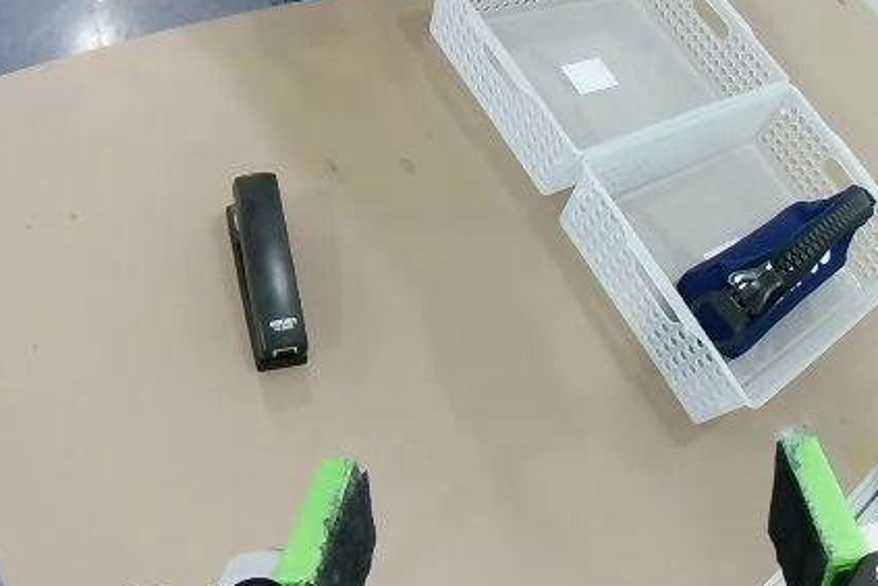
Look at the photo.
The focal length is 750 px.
(1) Depth reading at the small black stapler seen at column 256, row 221 (metres)? Number only.
Solution: 0.428
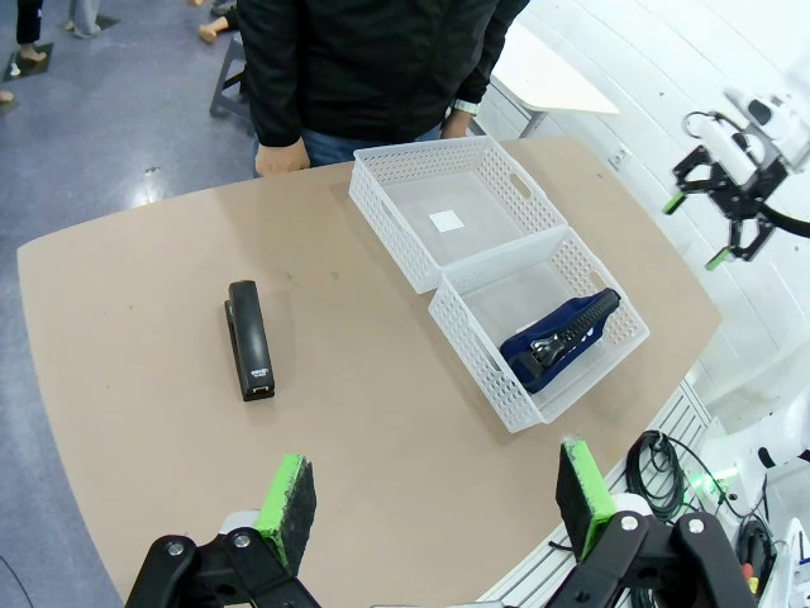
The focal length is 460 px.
(2) Depth reading at the small black stapler seen at column 243, row 310 (metres)? Number only.
Solution: 0.428
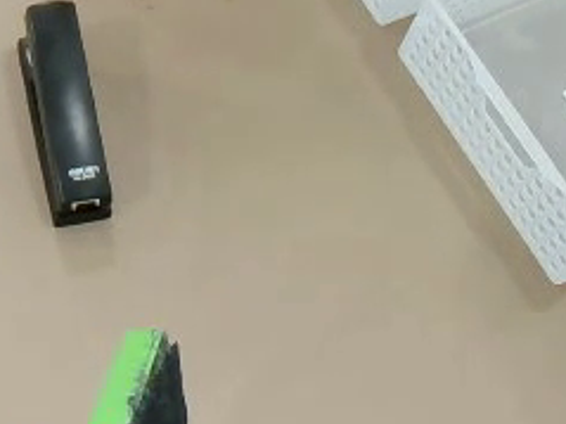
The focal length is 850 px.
(3) Depth reading at the small black stapler seen at column 55, row 72 (metres)? Number only.
Solution: 0.426
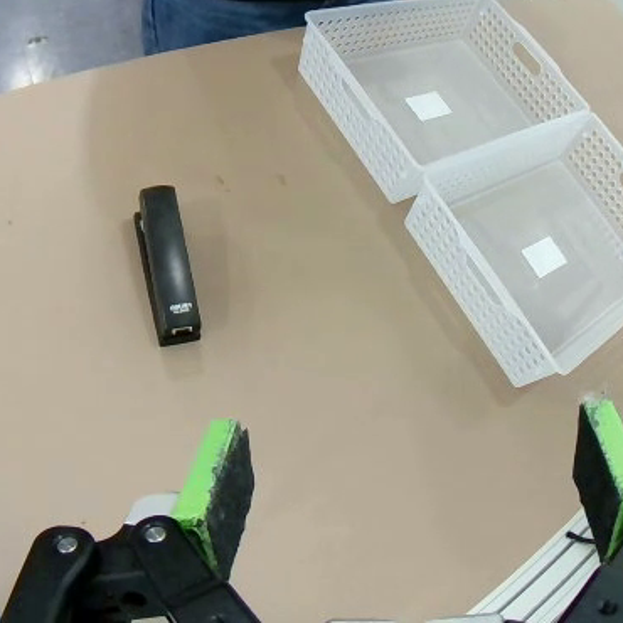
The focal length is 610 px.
(4) Depth reading at the small black stapler seen at column 160, row 234 (metres)? Number only.
Solution: 0.426
